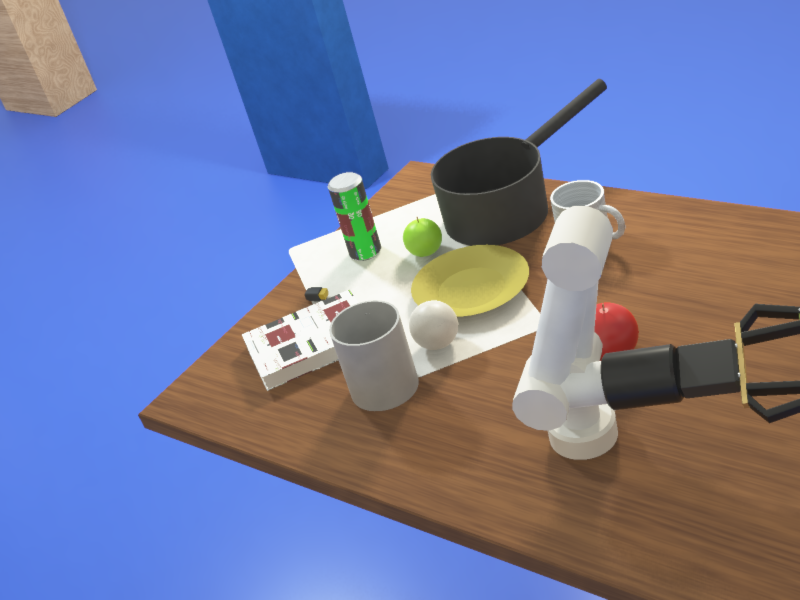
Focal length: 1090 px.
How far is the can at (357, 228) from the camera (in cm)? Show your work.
Actual size: about 13.8 cm
Edges: (342, 174), (367, 259)
Size in the image = sqrt((367 - 342)^2 + (259 - 174)^2) = 89 px
Distance from the camera = focal length * actual size / size in the image = 1090 * 13.8 / 89 = 169.0 cm
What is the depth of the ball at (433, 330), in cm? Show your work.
Actual size: about 6.4 cm
Edges: (433, 301), (433, 349)
Size in the image = 349 - 301 = 48 px
Distance from the camera = focal length * actual size / size in the image = 1090 * 6.4 / 48 = 145.3 cm
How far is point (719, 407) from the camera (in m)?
1.268
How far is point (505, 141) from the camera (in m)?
1.717
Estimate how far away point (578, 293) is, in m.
1.115
